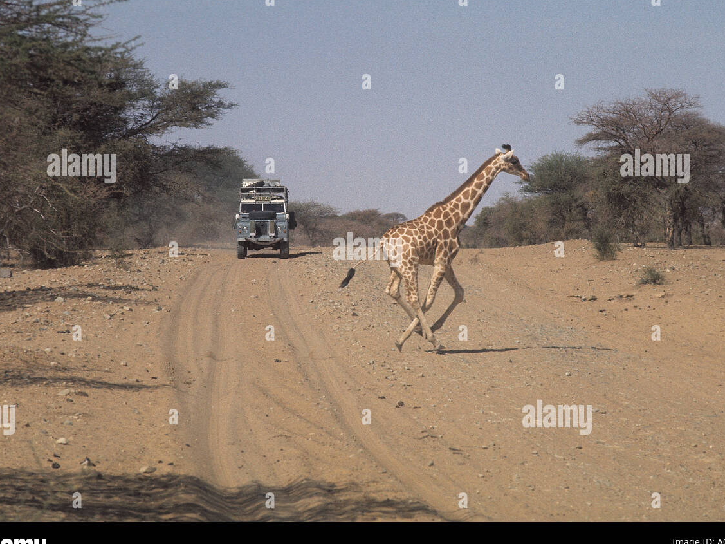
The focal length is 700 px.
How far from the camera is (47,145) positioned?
68.7 ft

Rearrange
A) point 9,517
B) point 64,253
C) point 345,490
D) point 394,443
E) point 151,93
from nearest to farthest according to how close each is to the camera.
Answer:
point 9,517 < point 345,490 < point 394,443 < point 64,253 < point 151,93

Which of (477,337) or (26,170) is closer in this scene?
(26,170)

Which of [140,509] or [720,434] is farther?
[720,434]

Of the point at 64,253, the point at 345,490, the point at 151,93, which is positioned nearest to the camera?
the point at 345,490

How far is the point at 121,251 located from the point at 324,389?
13.5 m

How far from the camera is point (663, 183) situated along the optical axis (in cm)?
2618

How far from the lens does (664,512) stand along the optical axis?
608 cm

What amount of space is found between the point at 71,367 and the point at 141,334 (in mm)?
2595

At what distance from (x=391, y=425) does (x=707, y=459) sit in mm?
3562

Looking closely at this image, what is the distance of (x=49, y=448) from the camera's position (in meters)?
7.23

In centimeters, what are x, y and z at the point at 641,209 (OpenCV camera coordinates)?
(1038, -232, 2593)

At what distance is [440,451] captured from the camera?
7.69m

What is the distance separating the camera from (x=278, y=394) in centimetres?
983

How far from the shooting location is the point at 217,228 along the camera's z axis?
56.4 meters

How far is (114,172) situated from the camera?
29.5m

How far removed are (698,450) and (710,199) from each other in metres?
21.2

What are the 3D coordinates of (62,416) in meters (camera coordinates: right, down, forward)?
(-3.52, 1.70, 8.18)

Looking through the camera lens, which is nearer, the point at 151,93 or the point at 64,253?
the point at 64,253

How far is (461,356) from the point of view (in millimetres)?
11988

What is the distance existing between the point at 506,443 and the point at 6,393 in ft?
20.3

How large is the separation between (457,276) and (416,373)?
11945mm

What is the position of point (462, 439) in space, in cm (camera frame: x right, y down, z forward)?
(116, 194, 806)
